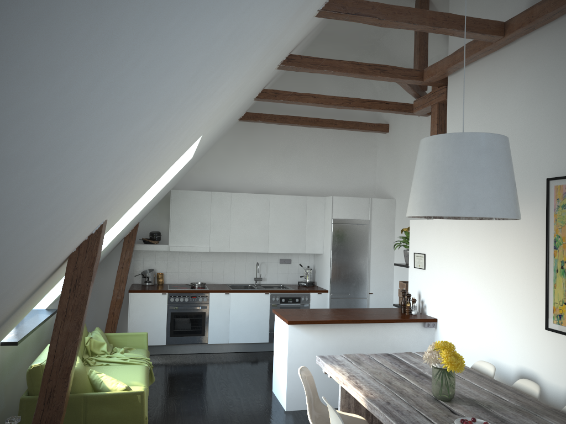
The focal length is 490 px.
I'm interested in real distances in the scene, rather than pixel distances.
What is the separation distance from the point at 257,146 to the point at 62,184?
6.84 metres

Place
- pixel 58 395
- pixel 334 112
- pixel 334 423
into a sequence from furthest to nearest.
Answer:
pixel 334 112, pixel 334 423, pixel 58 395

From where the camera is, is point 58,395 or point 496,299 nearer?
point 58,395

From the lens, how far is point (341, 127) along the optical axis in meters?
7.93

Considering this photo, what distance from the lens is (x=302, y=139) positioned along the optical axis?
27.0 feet

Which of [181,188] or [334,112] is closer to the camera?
[181,188]

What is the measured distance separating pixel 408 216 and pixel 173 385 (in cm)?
378

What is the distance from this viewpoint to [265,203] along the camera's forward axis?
757cm

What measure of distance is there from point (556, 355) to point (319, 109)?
5.59 metres

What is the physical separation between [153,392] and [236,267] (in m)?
2.84

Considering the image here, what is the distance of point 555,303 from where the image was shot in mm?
3720

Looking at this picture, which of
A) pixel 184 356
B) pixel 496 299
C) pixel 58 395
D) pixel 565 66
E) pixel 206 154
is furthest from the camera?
pixel 206 154

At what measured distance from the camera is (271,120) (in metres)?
7.65

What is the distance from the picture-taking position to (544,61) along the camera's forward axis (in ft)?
13.0

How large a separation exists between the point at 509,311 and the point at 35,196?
4.09m

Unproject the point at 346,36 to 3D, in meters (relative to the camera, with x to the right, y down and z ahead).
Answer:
(0.95, -2.65, 7.39)

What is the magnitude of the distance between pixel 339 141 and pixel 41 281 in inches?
249

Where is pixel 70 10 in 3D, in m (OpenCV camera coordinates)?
(-0.26, -0.25, 0.60)

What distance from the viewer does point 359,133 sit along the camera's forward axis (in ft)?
27.8

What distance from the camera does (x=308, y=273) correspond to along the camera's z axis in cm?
801

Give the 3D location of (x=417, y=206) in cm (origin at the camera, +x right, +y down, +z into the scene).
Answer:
(84, -3, 305)

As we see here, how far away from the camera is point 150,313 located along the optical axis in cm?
686
